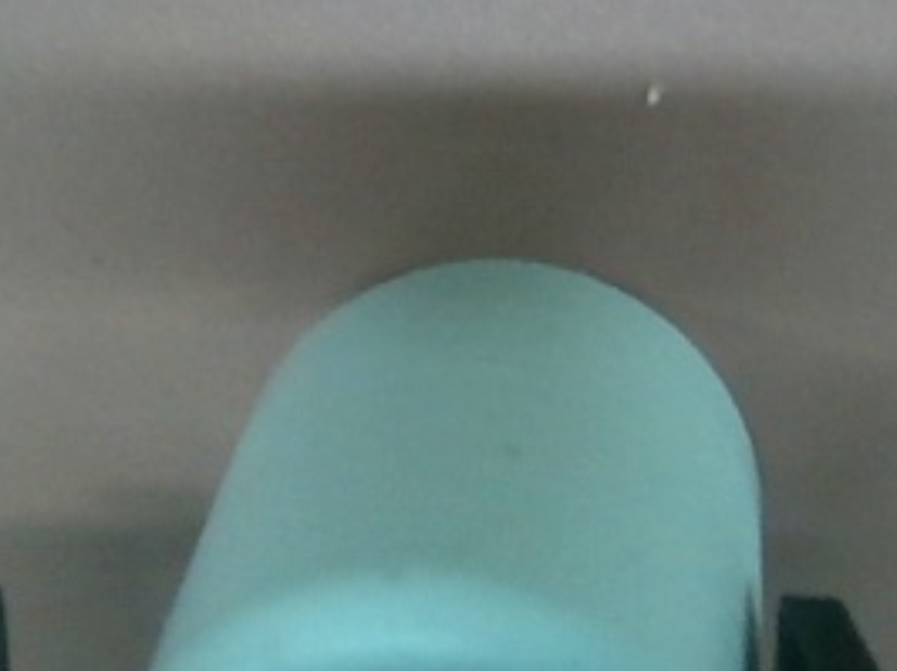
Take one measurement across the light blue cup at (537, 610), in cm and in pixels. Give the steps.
Real size: about 5.7 cm
Edge pixels: (177, 610), (757, 610)
Size in pixels = 757 - 177 = 580 px
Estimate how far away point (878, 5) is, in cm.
17.6
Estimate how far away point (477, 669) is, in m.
0.103
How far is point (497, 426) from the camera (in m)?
0.134
